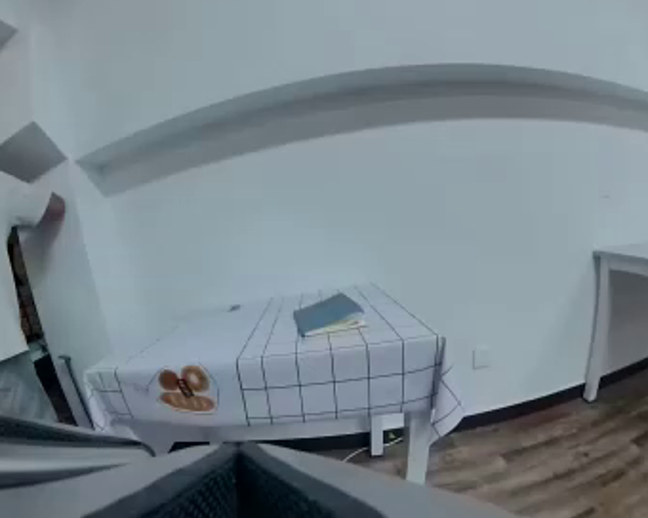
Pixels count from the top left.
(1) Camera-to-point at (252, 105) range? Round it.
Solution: 99 cm.
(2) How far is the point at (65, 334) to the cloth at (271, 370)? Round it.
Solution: 104 cm.
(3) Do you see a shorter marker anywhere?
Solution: No.
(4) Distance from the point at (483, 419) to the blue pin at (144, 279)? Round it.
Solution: I don't see the blue pin anywhere in the frame.
